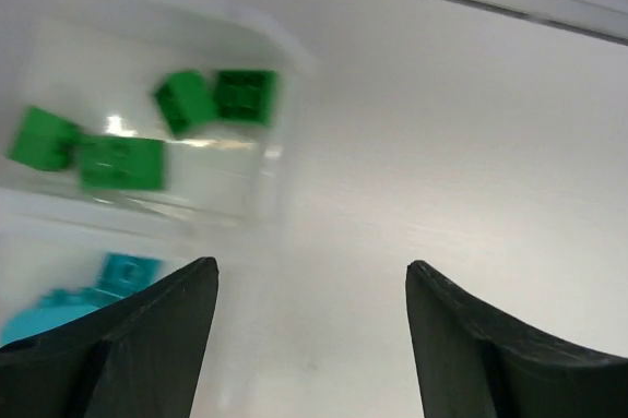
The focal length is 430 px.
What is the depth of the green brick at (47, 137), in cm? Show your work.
Physical span ≈ 3.1 cm
Endpoints: (35, 168), (57, 115)
Apparent span = √((57 - 35)² + (168 - 115)²) = 57 px
Depth = focal length × physical span / apparent span = 430 × 3.1 / 57 = 23.4 cm
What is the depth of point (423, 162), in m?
0.319
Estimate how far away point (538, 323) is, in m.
0.359
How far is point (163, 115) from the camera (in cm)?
25.4
